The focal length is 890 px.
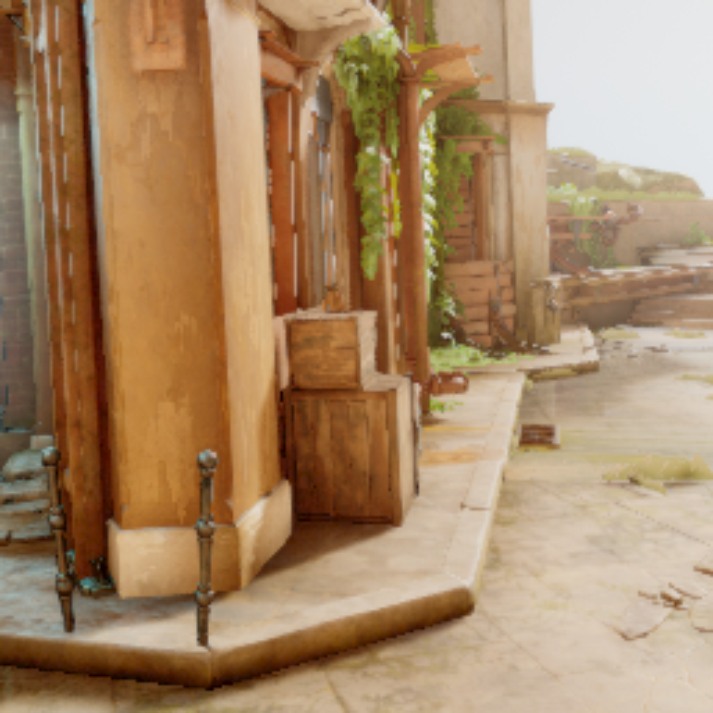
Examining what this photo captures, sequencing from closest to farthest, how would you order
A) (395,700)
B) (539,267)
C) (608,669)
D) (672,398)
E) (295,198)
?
(395,700)
(608,669)
(295,198)
(672,398)
(539,267)

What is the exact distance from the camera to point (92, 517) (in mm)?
5487

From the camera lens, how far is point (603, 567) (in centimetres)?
620

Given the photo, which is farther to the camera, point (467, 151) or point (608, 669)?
point (467, 151)

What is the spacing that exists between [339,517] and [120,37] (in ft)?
12.2

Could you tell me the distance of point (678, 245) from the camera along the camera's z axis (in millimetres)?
27109

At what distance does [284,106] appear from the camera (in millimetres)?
7631

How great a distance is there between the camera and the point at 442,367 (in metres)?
14.4

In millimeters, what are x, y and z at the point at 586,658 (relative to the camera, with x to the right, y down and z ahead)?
(1155, 1535, 4902)

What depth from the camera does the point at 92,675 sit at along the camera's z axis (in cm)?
472

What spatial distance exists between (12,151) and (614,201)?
21.2 meters

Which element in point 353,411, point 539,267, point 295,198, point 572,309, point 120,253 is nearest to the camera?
point 120,253

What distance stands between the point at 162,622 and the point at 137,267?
6.64 ft

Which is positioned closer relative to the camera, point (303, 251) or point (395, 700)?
point (395, 700)

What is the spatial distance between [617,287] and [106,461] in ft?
60.6

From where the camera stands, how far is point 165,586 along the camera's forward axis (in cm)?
537

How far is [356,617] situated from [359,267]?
5.95 metres

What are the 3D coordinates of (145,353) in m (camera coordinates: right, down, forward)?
(-1.28, -0.04, 5.23)

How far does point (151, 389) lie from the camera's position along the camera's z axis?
17.3 feet

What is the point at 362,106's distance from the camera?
9973 mm

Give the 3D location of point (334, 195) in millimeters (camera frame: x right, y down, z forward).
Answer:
(-297, -1877, 10047)

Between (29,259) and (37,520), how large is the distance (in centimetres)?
255

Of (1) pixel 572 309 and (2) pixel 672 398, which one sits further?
(1) pixel 572 309
